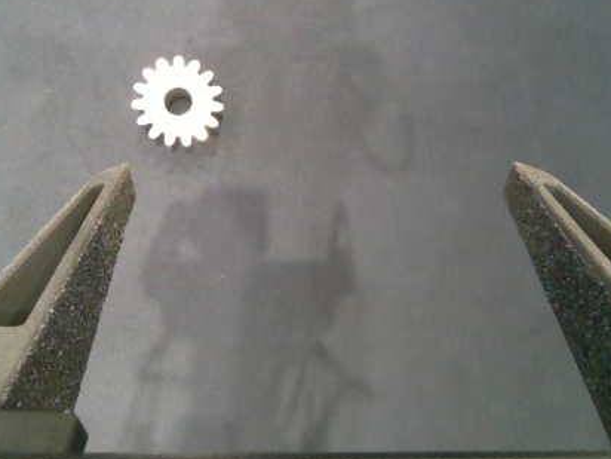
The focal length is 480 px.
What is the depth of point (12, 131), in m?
0.286
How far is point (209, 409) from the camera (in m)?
0.308
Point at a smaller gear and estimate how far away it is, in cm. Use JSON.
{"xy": [177, 88], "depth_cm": 26.8}
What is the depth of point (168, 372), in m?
0.304
